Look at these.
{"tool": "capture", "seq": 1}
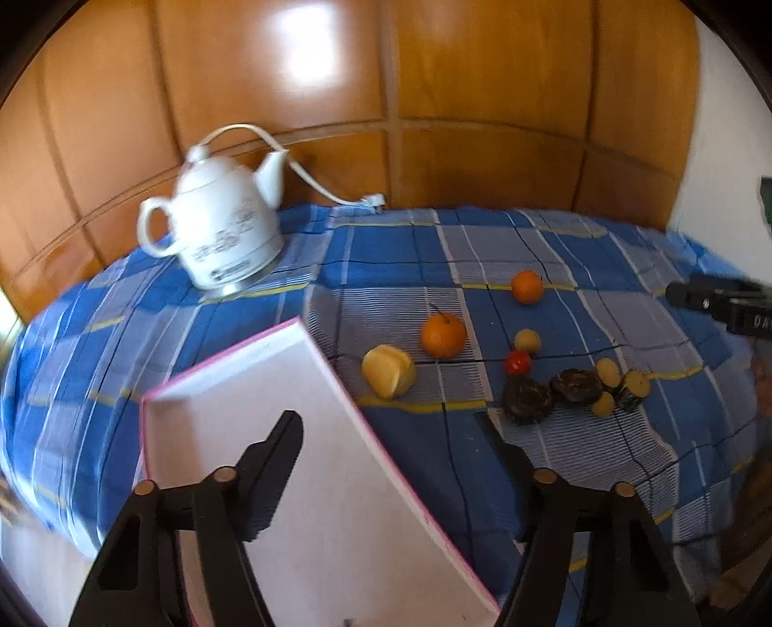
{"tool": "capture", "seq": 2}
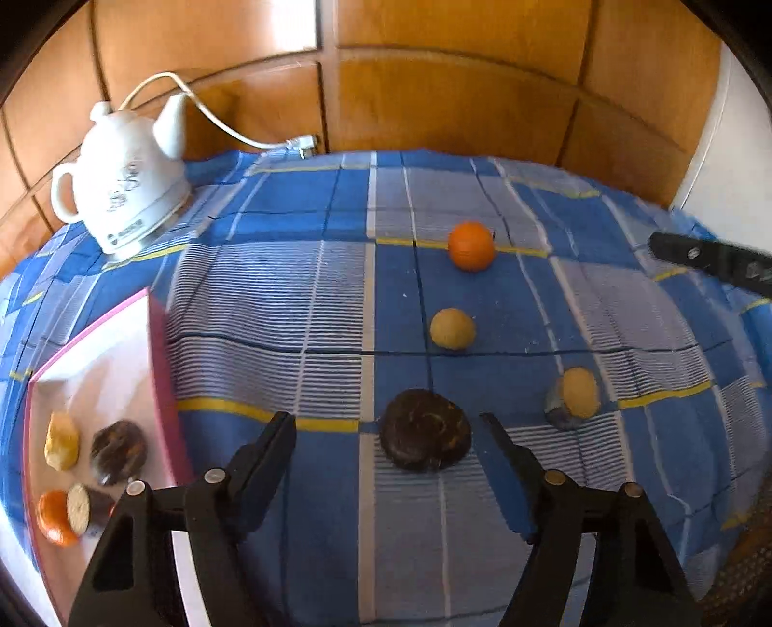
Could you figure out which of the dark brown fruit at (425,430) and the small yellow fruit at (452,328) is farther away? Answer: the small yellow fruit
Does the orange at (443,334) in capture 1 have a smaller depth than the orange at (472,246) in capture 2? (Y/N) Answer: N
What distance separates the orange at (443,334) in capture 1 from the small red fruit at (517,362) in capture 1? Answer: approximately 0.072m
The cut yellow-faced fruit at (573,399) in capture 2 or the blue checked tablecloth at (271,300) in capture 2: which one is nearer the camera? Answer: the cut yellow-faced fruit
